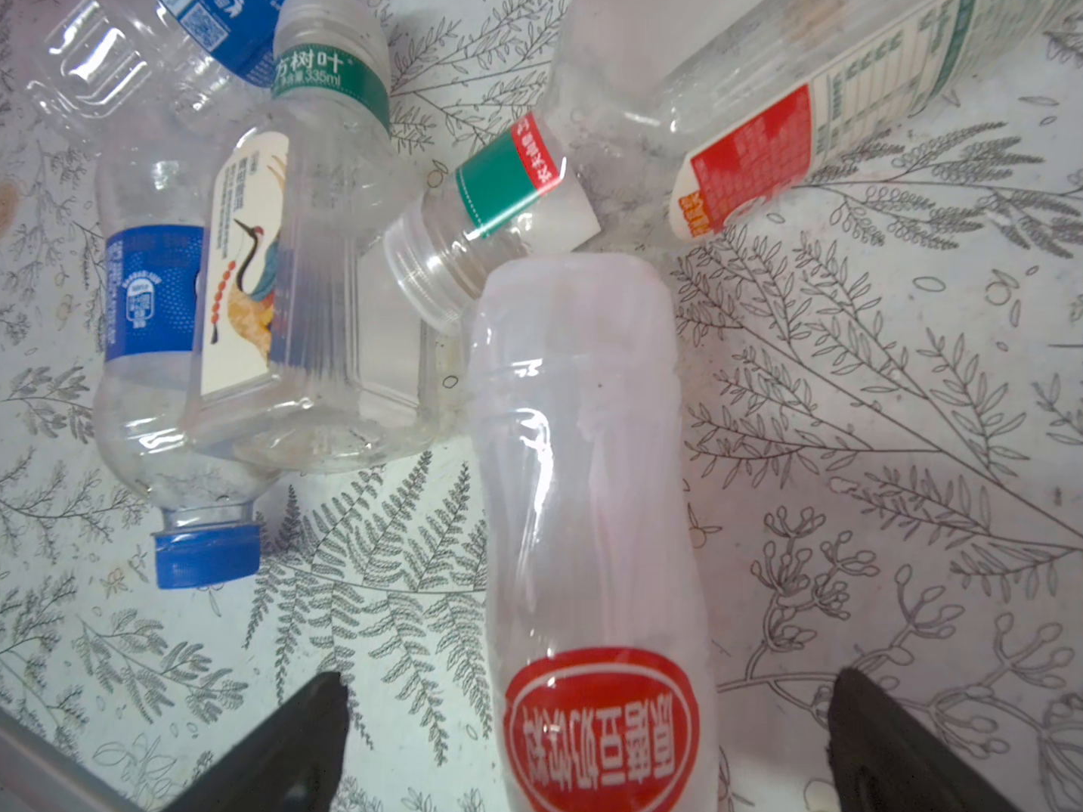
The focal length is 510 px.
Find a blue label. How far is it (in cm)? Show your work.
Location: (152, 255)
Endpoints: (153, 352), (154, 226)
Size in the image = √((154 - 153)² + (352 - 226)²) = 126 px
Real size ≈ 4.0 cm
Distance = focal length · real size / size in the image = 510 · 4.0 / 126 = 16.2 cm
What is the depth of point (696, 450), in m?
0.159
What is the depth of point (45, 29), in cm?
33.0
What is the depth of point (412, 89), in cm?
22.0
